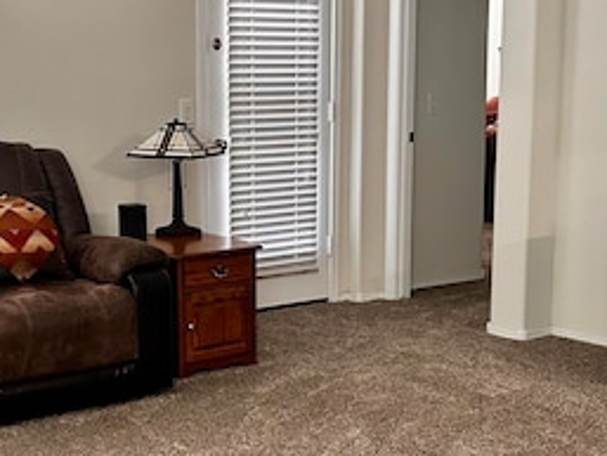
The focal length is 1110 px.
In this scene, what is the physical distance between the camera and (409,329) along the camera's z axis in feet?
18.4

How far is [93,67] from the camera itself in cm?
522

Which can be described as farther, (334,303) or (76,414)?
(334,303)

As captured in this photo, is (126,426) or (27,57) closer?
(126,426)

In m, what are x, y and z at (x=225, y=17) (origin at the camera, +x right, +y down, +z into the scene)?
(-0.40, -1.07, 5.66)

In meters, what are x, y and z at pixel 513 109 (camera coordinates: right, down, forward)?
(1.00, -0.56, 5.35)

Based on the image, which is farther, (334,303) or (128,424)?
(334,303)

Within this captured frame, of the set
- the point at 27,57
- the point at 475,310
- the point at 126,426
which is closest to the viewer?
the point at 126,426

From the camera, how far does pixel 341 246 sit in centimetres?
626

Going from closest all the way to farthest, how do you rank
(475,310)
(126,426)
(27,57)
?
(126,426) → (27,57) → (475,310)

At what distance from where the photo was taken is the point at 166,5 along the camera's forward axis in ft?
17.8

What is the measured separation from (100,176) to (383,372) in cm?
166

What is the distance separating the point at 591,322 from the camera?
5.36 meters

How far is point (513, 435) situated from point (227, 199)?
2301 millimetres

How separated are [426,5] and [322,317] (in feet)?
6.20

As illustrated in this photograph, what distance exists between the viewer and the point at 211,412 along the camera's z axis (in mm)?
4257

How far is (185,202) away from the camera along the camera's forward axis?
18.4 ft

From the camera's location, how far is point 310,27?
5981 millimetres

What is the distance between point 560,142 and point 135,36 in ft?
6.93

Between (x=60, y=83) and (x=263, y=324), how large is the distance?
159 centimetres

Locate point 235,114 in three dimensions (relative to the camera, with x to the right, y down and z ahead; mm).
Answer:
(-359, -587, 5755)

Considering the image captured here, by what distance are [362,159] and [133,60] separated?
1486mm

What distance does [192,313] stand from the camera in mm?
4723
